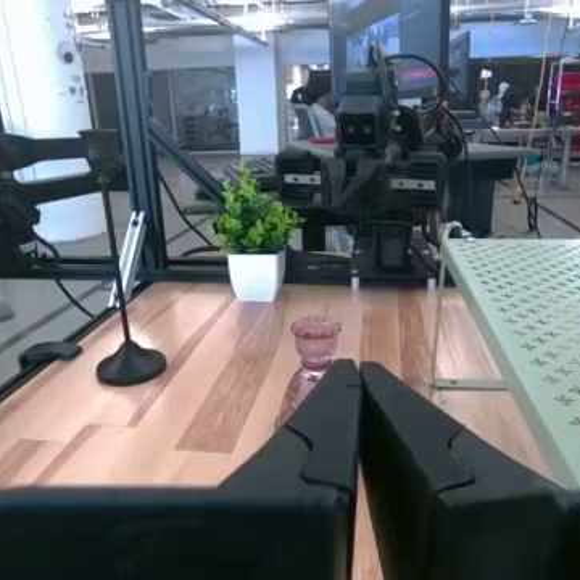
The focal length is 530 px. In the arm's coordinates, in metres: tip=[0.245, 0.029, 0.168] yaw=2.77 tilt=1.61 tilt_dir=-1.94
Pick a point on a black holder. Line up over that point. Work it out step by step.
Black holder: pixel (137, 363)
Spot straight below the gripper: below the image
Offset right in the image ≈ -0.181 m
Offset up in the image ≈ 0.361 m
Image right, in the arm's axes = (cos(yaw), sin(yaw)) = (cos(2.77), sin(2.77)) = (-0.932, 0.363)
Image up, in the arm's axes = (-sin(yaw), cos(yaw)) = (-0.363, -0.932)
Move = offset right · image right + offset up · image up = -0.181 · (-0.932, 0.363) + 0.361 · (-0.363, -0.932) = (0.038, -0.402) m
Goal = tip + move = (0.245, 0.029) + (0.038, -0.402) = (0.283, -0.373) m
Distance to move = √(0.038² + (-0.402)²) = 0.404 m
Lined up already (within 0.02 m)? 0.404 ≥ 0.02, so no
